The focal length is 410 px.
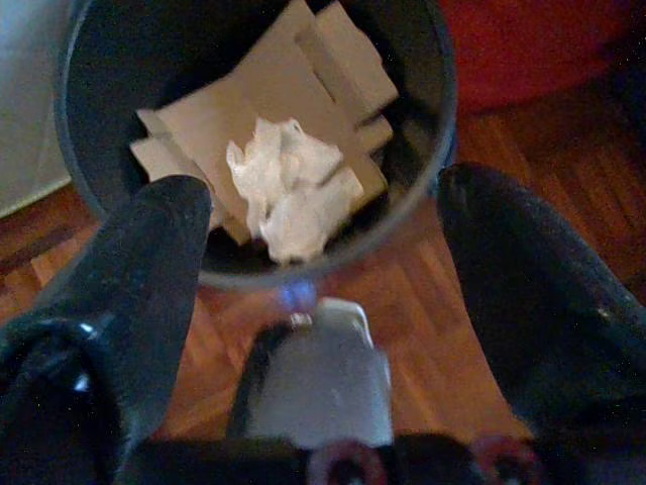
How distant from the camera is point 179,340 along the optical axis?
0.079m

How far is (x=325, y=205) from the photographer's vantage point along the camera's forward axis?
0.392 metres

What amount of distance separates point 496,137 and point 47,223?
63.1cm

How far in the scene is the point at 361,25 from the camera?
0.330m

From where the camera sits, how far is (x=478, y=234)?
0.257 feet

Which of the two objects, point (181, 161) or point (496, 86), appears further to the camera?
point (496, 86)

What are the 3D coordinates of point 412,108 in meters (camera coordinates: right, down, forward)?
(0.071, -0.104, 0.319)

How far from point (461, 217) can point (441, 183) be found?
0.044 ft

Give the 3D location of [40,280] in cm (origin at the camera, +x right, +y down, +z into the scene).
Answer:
(-39.3, 5.5, 56.9)

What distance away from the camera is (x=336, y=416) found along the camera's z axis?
166mm

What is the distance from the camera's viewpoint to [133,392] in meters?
0.062

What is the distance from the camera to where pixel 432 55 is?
280mm

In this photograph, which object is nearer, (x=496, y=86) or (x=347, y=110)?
(x=347, y=110)

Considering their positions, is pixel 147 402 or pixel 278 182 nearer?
pixel 147 402

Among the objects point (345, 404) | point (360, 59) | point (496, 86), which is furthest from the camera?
point (496, 86)

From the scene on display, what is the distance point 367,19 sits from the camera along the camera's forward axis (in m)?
0.322

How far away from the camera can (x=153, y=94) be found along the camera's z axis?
1.243 ft

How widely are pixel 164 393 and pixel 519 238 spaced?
0.067 metres

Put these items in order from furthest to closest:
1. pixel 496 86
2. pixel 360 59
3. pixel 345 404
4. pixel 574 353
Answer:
pixel 496 86 > pixel 360 59 > pixel 345 404 > pixel 574 353

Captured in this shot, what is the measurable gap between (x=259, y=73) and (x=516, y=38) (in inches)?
9.95

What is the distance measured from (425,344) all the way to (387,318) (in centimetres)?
6.0

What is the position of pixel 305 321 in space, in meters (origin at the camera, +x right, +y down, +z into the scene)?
(-0.010, 0.049, 0.249)
